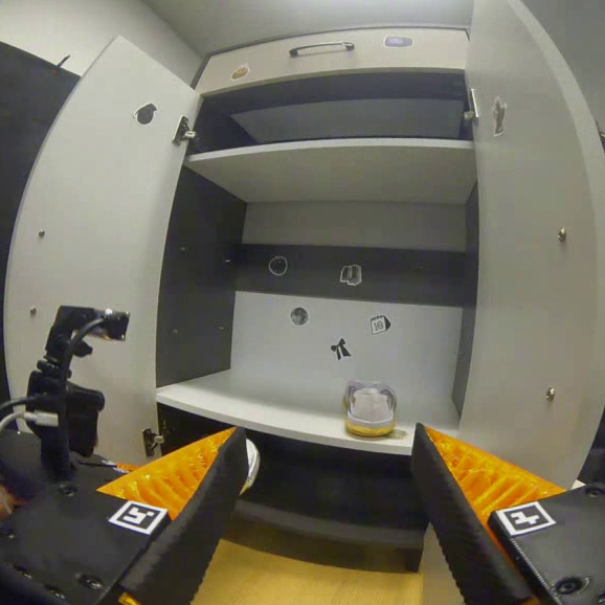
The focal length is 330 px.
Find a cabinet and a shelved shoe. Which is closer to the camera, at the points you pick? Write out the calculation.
Cabinet: at (331, 170), depth: about 52.5 cm
Shelved shoe: at (371, 408), depth: about 39.9 cm
Comparison: 39.9 < 52.5
Answer: shelved shoe
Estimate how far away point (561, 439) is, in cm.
11.7
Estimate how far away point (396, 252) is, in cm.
67.0
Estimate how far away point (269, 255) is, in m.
0.726
